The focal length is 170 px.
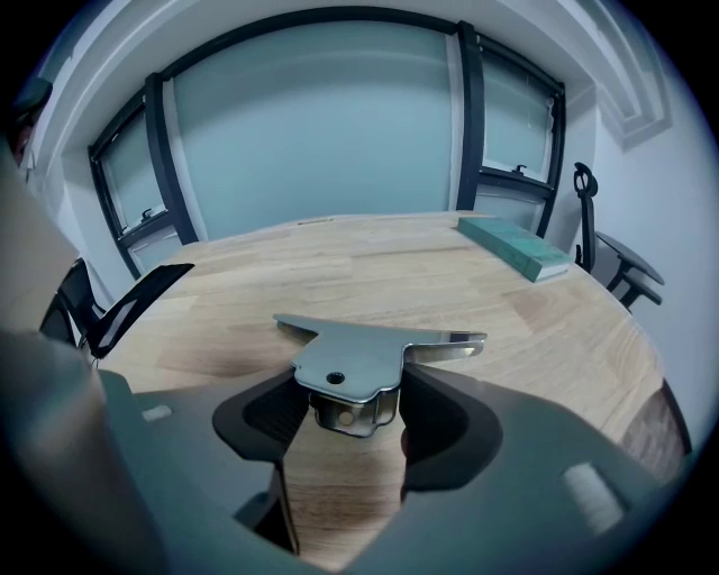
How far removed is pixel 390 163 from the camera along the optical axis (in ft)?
2.412

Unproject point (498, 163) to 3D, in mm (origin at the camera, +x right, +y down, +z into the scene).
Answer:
(828, -707, 709)

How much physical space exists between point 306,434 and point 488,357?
17.8 cm

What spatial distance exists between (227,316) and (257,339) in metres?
0.080

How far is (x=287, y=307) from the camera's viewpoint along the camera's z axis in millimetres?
217

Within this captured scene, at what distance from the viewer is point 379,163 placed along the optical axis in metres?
0.732

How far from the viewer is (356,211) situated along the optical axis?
2.857 feet

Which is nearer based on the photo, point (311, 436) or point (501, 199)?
point (311, 436)

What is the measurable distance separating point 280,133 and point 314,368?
0.965 m

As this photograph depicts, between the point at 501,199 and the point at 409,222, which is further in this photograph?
the point at 501,199

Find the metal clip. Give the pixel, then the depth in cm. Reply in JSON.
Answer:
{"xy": [354, 358], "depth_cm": 9.6}

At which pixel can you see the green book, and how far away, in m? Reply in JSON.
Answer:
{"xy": [513, 248], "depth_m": 0.249}

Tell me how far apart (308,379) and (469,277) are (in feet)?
0.872

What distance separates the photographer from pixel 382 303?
0.698ft

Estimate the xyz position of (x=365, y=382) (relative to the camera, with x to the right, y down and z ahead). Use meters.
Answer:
(0.004, 0.053, 0.083)

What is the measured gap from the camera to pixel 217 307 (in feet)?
0.726

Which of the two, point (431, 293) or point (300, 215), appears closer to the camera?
point (431, 293)

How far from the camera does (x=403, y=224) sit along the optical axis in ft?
1.530

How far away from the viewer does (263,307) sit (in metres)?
0.218

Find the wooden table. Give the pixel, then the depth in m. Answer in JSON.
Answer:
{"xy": [338, 271], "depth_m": 0.280}
